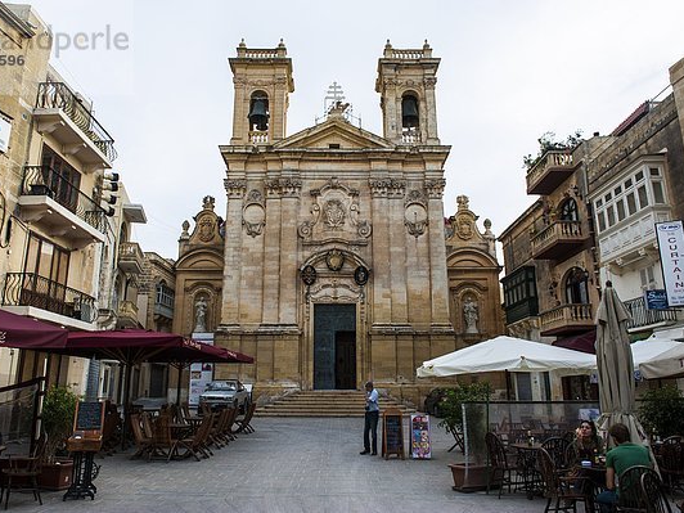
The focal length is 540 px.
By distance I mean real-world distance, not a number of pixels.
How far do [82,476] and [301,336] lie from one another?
789 inches

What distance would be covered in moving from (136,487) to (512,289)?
922 inches

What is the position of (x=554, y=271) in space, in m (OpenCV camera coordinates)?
(9.51, 0.69, 24.51)

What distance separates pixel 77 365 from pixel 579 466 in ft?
54.9

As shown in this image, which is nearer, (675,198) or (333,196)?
(675,198)

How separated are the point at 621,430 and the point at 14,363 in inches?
590

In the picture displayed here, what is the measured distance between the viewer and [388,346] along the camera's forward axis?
2784cm

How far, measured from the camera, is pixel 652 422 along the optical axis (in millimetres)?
10216

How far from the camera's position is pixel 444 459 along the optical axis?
40.6 feet

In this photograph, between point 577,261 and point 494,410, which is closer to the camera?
point 494,410

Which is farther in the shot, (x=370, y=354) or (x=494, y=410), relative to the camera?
(x=370, y=354)

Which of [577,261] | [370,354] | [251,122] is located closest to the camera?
[577,261]

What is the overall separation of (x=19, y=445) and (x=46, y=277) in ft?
30.8

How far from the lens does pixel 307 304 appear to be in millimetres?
28692

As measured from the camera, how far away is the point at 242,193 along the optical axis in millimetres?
30105

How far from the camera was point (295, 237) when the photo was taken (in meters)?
29.5

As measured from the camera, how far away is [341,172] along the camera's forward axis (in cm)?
3084

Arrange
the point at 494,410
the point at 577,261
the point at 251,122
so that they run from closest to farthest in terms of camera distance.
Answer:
the point at 494,410 → the point at 577,261 → the point at 251,122

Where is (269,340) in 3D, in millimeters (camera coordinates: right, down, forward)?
(-3743, 4296, 27694)

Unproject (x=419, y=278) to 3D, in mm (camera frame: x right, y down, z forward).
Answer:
(4162, 1172, 29160)

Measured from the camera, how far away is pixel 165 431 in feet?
37.9

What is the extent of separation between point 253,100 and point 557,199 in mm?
18452

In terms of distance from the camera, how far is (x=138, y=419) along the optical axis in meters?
11.8
